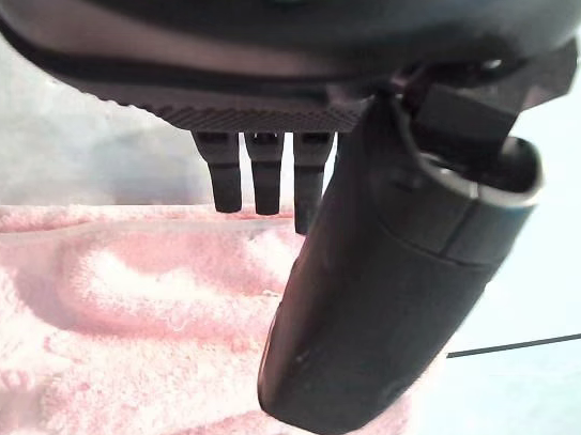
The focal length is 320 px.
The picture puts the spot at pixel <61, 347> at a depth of 18.0 cm.
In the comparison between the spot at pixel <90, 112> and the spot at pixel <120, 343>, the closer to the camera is the spot at pixel <120, 343>.
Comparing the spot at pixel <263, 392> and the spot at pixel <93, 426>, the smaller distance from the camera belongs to the spot at pixel <263, 392>.
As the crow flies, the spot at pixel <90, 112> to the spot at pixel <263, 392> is 22.6 cm.
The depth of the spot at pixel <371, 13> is 4.2 cm.
